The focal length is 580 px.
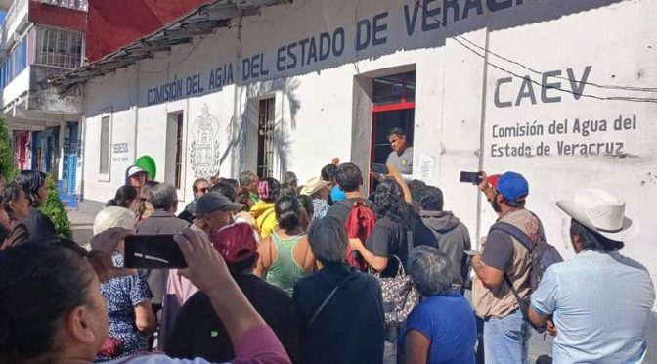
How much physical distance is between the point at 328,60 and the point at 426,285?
20.1 feet

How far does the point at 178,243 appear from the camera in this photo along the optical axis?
4.56ft

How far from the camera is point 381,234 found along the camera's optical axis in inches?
160

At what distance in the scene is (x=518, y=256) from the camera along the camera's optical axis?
3.50 meters

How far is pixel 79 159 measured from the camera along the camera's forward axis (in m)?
20.5

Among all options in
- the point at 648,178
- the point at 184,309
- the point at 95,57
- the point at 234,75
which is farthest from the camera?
the point at 95,57

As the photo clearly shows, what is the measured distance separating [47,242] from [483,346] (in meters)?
3.49

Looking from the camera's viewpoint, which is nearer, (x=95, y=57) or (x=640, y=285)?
(x=640, y=285)

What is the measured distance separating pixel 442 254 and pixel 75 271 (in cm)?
205

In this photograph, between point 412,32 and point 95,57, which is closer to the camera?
point 412,32

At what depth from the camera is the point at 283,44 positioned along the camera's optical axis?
9.55 metres

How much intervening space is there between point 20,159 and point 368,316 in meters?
33.8

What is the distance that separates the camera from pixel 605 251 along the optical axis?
107 inches

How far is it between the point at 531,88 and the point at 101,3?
15.0 metres

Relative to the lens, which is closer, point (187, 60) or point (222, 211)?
point (222, 211)

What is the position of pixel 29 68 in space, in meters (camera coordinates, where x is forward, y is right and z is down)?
(18.73, -9.59, -3.63)

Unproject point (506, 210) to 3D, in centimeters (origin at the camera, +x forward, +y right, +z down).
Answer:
(375, 115, 19)

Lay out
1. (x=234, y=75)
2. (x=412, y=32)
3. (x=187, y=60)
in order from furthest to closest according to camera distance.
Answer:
(x=187, y=60)
(x=234, y=75)
(x=412, y=32)

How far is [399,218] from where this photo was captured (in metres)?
4.12

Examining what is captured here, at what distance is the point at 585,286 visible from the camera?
8.67ft

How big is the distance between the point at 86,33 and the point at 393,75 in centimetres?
1395

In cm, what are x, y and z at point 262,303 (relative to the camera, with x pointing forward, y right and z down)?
(237, -27, 49)

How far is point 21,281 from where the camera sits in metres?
1.13
